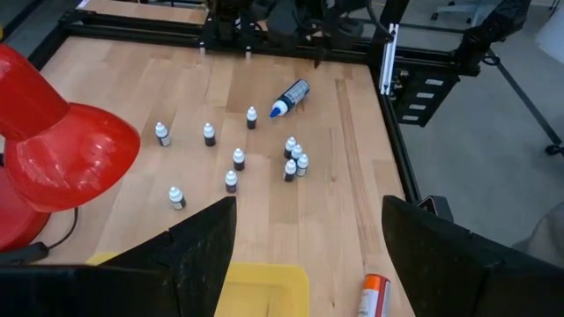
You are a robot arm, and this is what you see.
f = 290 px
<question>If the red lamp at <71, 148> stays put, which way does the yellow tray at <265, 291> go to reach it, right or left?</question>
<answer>left</answer>
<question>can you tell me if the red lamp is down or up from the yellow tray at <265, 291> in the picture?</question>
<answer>up</answer>
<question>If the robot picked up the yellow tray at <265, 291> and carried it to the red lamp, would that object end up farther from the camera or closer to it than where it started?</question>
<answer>closer</answer>
